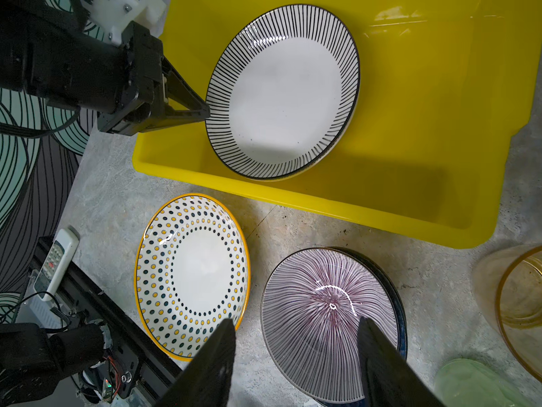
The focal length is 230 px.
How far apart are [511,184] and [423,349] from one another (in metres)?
0.174

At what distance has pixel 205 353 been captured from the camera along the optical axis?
76mm

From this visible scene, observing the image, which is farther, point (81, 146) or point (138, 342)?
point (81, 146)

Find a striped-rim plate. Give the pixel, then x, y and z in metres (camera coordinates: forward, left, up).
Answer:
(284, 88), at (0.300, -0.020, 0.142)

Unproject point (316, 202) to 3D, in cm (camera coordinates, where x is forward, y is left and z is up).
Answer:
(18.5, -3.8, 0.0)

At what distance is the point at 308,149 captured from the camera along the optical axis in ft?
0.872

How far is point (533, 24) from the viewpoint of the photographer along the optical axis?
12.8 centimetres

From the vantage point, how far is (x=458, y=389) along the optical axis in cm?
15.9

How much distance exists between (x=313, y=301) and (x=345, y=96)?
0.205 meters

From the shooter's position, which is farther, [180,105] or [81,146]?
[81,146]

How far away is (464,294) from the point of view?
205mm

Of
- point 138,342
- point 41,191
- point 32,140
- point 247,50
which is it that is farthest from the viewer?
point 41,191

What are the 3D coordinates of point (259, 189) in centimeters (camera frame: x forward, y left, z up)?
(21.2, 0.9, 1.2)

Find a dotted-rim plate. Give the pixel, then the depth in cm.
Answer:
(191, 275), 35.5 cm

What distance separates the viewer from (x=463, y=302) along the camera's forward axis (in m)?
0.205

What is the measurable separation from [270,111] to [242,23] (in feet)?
0.454

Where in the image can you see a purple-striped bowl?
[327, 317]

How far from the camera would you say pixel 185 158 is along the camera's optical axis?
0.353m

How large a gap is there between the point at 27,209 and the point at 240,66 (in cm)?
56.0

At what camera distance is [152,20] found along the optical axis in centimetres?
25.5

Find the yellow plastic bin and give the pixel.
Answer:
(382, 201)
